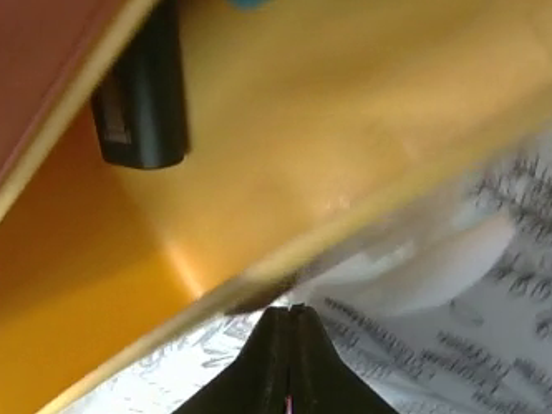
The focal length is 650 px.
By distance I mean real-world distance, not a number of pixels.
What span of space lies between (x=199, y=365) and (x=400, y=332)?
0.232ft

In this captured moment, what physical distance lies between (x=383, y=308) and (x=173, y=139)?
5.8 centimetres

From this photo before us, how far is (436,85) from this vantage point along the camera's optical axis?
0.113 metres

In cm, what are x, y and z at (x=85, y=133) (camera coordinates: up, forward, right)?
(1.8, 16.5, -4.7)

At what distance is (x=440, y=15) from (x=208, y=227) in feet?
0.255

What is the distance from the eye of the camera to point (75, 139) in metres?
0.163

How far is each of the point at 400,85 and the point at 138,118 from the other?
0.054m

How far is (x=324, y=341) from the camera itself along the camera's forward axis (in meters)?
0.118

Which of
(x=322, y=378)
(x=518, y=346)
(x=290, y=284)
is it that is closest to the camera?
(x=322, y=378)

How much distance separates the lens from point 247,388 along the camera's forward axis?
0.095m

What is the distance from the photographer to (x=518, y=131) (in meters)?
0.106

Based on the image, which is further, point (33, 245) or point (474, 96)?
point (33, 245)

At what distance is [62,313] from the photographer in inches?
5.99

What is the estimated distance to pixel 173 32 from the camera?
13.8cm

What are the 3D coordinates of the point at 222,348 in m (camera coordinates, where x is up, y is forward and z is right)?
(-0.039, 0.177, -0.014)

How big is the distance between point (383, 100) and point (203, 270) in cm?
7.1

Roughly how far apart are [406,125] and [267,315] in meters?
0.049

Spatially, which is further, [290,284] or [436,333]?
[290,284]

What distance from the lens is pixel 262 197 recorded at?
0.484ft

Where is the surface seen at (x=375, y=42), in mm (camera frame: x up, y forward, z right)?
(30, 118, 18)

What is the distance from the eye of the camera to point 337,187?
0.441ft

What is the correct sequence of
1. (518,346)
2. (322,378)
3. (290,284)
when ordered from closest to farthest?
(322,378)
(518,346)
(290,284)
